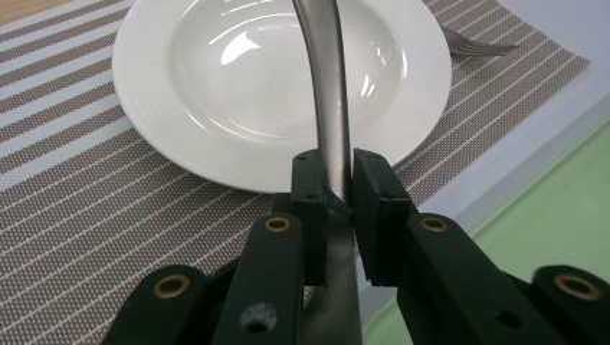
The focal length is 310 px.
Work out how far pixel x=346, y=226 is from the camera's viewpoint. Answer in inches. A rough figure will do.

4 in or so.

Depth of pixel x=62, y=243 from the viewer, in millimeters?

Maybe 170 mm.

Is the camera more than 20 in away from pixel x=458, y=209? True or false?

false

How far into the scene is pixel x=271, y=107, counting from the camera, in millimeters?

About 210 mm from the camera.

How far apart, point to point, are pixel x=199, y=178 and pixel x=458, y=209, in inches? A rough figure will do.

Approximately 6 in.

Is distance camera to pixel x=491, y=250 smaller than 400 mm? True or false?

true

